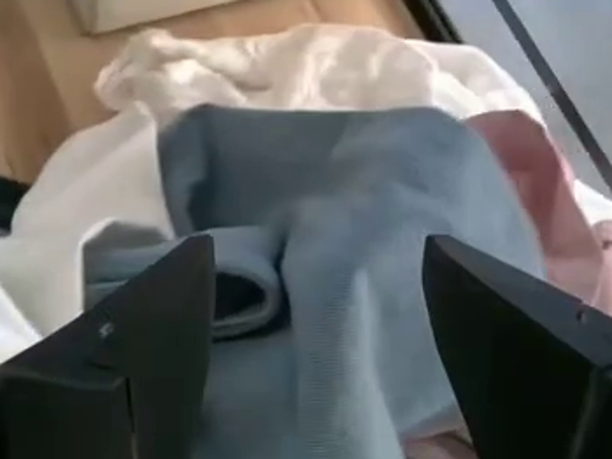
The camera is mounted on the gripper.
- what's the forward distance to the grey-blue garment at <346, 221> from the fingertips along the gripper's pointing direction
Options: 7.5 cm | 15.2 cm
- 7.5 cm
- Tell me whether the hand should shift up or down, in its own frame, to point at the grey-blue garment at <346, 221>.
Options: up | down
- down
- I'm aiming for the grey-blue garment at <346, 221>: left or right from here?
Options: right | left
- right
